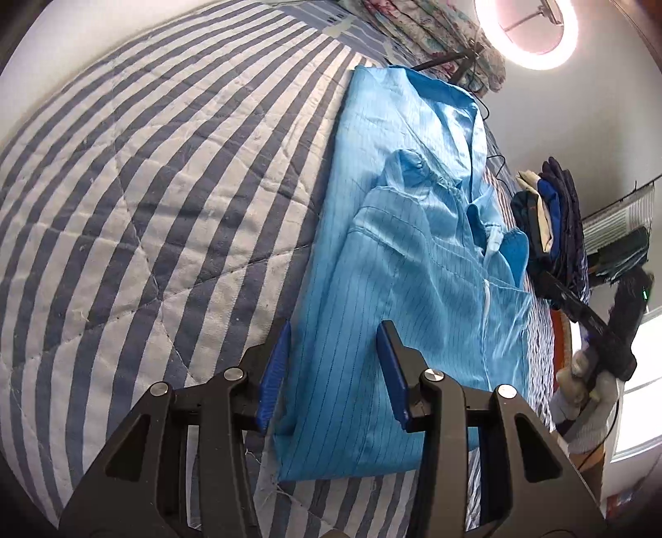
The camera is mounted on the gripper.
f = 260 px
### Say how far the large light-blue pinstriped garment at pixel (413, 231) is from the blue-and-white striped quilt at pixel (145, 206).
About 5.9 inches.

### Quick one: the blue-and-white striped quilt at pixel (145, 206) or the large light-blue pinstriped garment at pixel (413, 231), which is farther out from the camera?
The large light-blue pinstriped garment, I'd say.

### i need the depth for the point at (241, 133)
About 5.8 inches from the camera.

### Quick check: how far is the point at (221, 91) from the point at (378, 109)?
Roughly 6.5 inches in a straight line.

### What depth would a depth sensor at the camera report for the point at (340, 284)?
The camera is 5.0 inches from the point at (340, 284).

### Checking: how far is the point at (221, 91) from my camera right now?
Somewhere near 5.9 inches.

